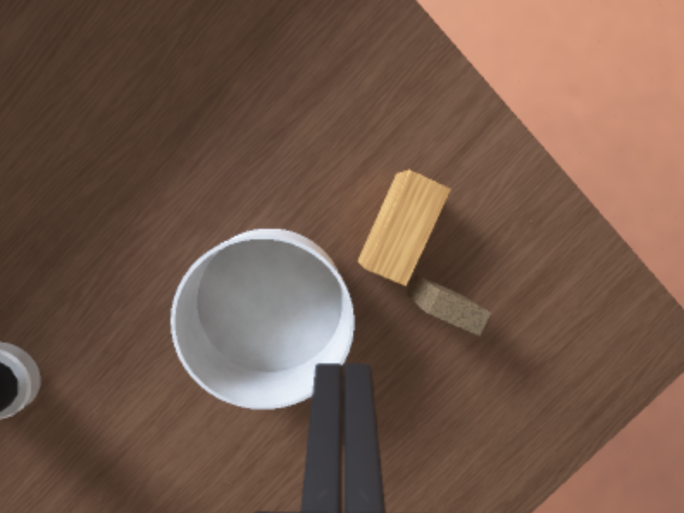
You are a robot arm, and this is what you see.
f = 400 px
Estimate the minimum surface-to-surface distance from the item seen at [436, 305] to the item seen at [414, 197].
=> 0.025 metres
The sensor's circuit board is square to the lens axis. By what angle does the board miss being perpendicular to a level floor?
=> 80°
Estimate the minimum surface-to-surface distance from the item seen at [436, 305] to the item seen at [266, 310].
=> 0.077 metres
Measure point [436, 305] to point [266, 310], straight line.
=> 0.202 metres
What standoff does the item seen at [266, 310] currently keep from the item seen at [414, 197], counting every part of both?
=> 0.027 metres
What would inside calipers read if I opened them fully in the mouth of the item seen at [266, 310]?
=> 0.174 metres
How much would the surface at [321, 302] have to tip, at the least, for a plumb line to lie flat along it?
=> 90°
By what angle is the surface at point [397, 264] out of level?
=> 0°
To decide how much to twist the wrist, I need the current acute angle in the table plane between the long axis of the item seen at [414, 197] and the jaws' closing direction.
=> 66°
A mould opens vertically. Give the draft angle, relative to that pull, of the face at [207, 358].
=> 0°
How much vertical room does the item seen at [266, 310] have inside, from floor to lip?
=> 0.085 metres
